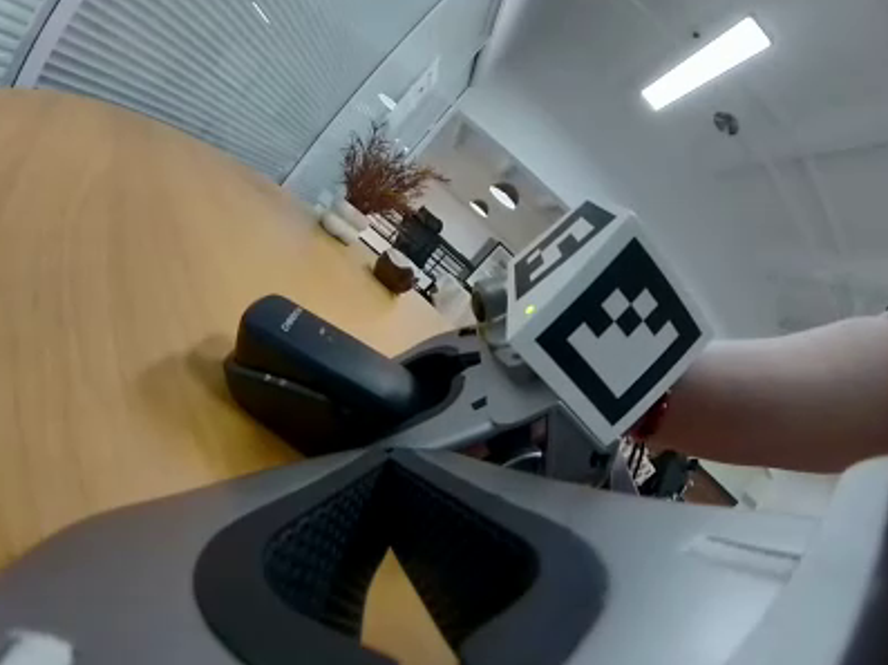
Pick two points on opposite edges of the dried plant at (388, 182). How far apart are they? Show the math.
Real size ≈ 19.3 cm
Endpoints: (348, 146), (413, 204)
Size in pixels = √((413 − 348)² + (204 − 146)²) = 87 px
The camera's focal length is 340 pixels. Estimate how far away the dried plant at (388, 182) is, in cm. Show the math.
Depth = focal length × real size / size in pixels = 340 × 19.3 / 87 = 75.4 cm
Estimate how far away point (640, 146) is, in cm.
301.6
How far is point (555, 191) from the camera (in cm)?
348.8
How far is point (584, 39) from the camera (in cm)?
252.6
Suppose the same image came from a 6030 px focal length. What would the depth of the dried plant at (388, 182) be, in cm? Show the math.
Depth = focal length × real size / size in pixels = 6030 × 19.3 / 87 = 1337.7 cm
